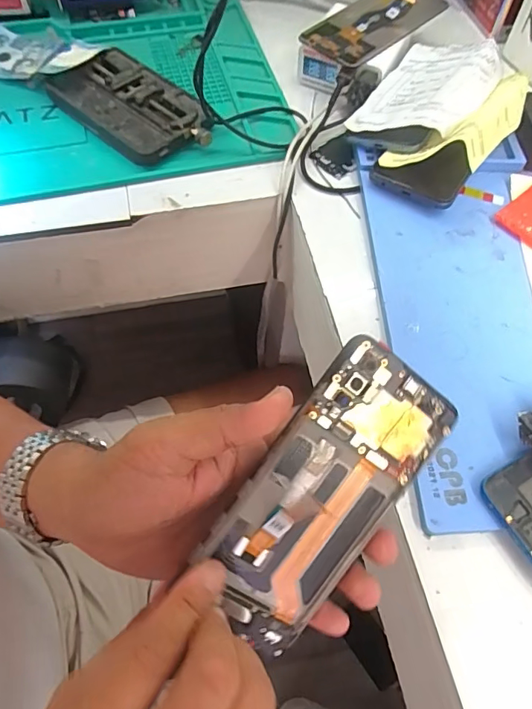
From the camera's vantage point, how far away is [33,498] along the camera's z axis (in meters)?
0.259

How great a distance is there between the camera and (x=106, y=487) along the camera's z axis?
8.43 inches

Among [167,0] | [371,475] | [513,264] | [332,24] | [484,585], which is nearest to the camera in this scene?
[371,475]

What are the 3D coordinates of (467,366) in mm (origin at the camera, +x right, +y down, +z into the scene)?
(145, 9, 342)

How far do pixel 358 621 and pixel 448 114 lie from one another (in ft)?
2.845

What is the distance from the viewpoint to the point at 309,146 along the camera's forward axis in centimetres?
44.9

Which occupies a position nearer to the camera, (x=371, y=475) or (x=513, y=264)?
(x=371, y=475)

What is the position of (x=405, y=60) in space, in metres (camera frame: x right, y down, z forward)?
(0.136, -0.283, 0.479)

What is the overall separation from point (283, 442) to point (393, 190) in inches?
10.83

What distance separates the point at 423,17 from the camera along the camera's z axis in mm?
491

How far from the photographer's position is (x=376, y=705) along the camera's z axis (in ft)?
2.821

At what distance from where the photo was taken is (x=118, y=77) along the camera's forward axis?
465 mm

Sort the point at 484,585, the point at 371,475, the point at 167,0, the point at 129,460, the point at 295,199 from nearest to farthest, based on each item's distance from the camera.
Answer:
the point at 129,460 < the point at 371,475 < the point at 484,585 < the point at 295,199 < the point at 167,0

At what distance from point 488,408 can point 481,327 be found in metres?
0.066

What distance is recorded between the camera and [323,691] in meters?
0.868

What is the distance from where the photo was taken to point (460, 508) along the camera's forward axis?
290 millimetres

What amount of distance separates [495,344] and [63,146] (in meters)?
0.407

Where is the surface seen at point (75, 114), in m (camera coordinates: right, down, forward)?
(-0.174, -0.219, 0.460)

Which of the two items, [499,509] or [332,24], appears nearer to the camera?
[499,509]

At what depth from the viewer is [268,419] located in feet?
0.695

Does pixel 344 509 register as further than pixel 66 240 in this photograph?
No

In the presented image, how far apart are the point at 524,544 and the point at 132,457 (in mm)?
233

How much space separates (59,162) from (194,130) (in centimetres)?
12.3
